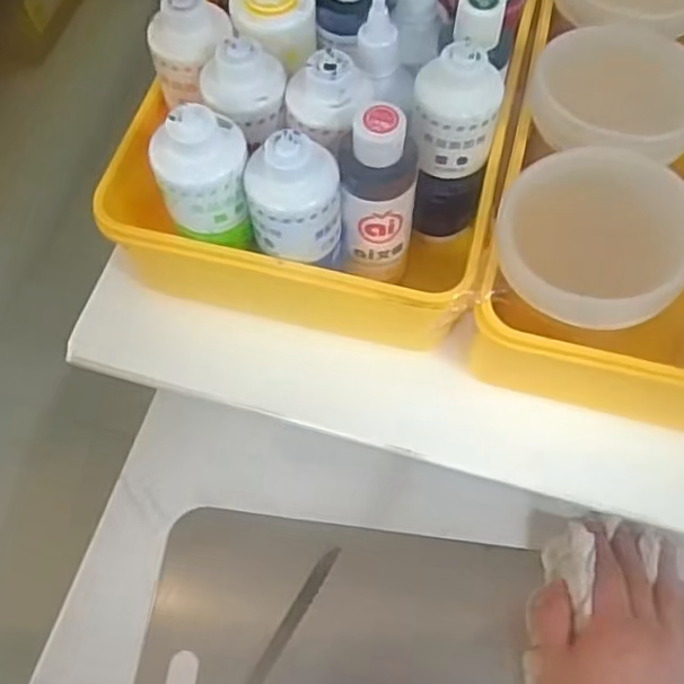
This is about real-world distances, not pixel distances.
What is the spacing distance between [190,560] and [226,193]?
0.319 m

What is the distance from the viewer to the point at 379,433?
0.530 metres

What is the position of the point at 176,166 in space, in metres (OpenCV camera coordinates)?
(-0.086, -0.091, 0.367)

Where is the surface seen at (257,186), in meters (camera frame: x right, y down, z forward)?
(-0.044, -0.081, 0.367)

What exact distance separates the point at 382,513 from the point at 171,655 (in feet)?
0.644

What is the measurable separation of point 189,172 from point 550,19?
0.282 metres

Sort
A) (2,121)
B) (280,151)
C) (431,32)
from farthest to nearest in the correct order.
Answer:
(2,121) > (431,32) > (280,151)

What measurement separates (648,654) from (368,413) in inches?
10.04

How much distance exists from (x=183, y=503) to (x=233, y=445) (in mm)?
62

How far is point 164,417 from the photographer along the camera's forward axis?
588 millimetres

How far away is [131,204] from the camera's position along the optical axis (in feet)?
1.414

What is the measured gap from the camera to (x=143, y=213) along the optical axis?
0.435m

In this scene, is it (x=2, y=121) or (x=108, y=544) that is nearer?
(x=108, y=544)

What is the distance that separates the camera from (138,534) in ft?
1.852

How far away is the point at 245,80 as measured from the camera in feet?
1.262

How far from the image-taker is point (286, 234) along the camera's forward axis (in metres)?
0.382

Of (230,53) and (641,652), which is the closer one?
(230,53)

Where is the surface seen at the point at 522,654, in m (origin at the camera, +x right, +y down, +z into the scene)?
(0.134, 0.233, 0.525)

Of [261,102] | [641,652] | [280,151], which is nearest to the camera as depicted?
[280,151]

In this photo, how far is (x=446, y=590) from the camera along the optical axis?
1.839 ft

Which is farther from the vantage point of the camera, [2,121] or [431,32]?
[2,121]

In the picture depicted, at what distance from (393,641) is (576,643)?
0.136m

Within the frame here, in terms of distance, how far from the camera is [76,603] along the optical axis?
1.778 ft
